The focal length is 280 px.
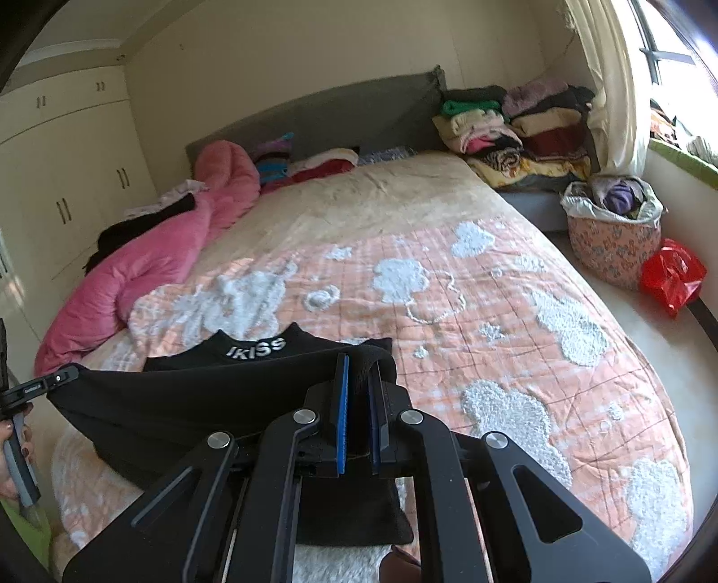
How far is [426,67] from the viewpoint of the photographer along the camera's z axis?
147.9cm

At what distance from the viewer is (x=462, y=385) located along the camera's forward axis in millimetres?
259

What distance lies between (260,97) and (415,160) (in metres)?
1.44

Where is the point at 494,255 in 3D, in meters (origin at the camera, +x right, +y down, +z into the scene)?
(0.242, -0.069, 0.440)

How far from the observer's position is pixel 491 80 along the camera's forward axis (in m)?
1.46

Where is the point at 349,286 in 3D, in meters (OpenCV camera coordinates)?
(-0.012, -0.013, 0.469)

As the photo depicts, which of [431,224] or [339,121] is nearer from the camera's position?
[431,224]

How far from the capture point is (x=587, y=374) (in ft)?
0.69

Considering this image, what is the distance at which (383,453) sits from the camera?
68 mm

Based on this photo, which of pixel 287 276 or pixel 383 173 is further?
pixel 383 173

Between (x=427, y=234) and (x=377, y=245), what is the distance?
0.11m

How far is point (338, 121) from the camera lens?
162.7 centimetres

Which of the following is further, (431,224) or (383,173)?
(383,173)

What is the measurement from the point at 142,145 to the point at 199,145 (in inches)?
38.83

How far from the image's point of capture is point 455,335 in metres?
0.32

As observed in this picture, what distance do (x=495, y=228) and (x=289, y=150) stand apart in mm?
1567

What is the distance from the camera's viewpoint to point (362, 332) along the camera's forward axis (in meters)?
0.37
